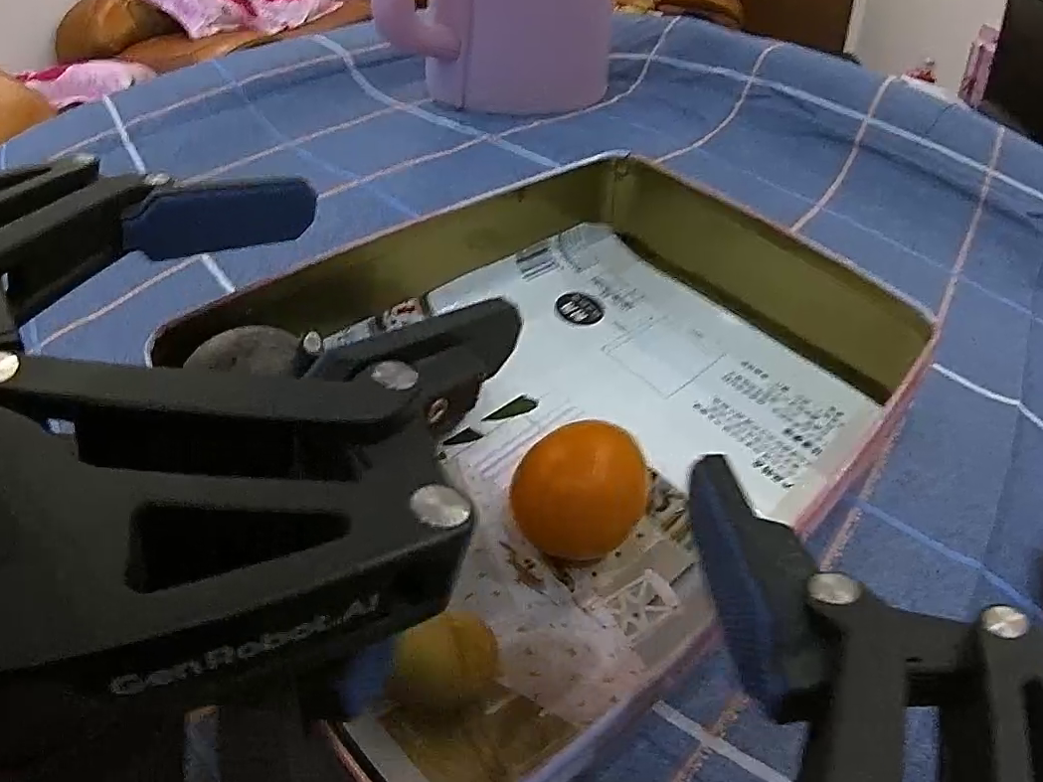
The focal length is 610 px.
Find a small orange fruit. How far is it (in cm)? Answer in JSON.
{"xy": [580, 488], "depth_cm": 14.0}
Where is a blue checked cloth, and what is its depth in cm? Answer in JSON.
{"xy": [1033, 398], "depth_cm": 20.9}
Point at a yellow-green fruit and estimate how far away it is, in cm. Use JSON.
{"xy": [447, 659], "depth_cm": 11.0}
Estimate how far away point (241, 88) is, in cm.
37.1
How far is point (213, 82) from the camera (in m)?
0.37
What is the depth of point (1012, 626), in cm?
6.2
